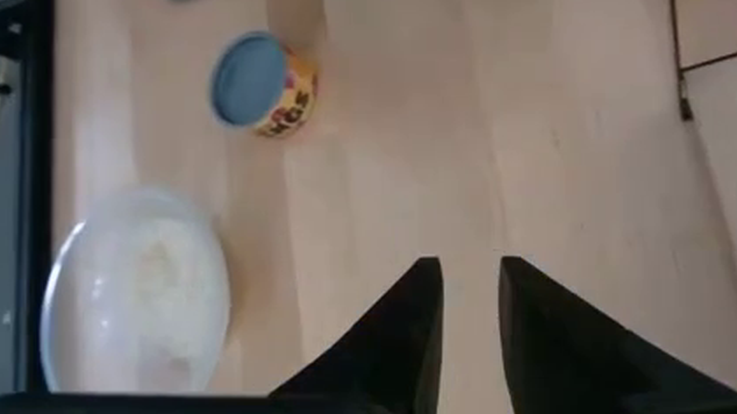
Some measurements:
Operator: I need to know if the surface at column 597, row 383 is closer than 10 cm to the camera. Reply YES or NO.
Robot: YES
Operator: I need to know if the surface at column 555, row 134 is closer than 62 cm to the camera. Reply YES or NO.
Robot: YES
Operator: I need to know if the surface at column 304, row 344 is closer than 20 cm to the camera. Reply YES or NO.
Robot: NO
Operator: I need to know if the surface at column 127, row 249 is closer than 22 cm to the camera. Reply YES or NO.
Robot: NO
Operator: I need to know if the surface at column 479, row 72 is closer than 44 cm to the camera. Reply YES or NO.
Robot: YES
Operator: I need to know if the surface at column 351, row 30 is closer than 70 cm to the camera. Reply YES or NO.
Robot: YES
